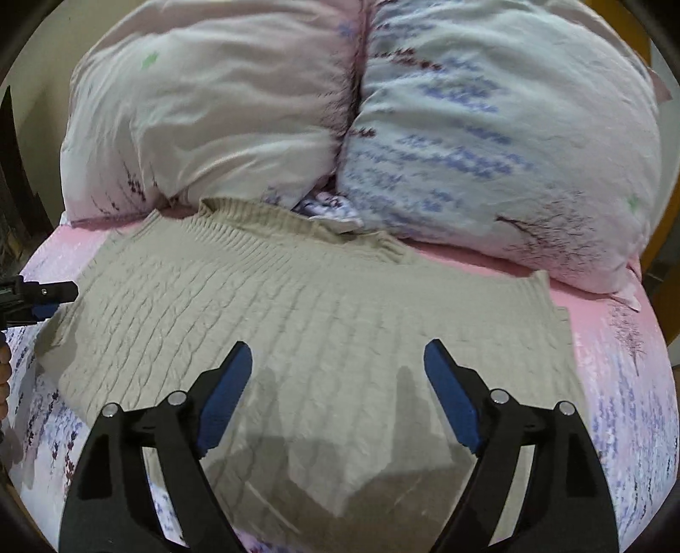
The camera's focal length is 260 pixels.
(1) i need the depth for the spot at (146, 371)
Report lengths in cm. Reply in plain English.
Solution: Measured from the camera, the spot at (146, 371) is 12.8 cm away.
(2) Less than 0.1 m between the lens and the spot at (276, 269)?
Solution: No.
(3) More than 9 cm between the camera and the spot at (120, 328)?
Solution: Yes.
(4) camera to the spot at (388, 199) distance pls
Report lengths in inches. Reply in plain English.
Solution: From the lens, the spot at (388, 199) is about 8.5 in away.
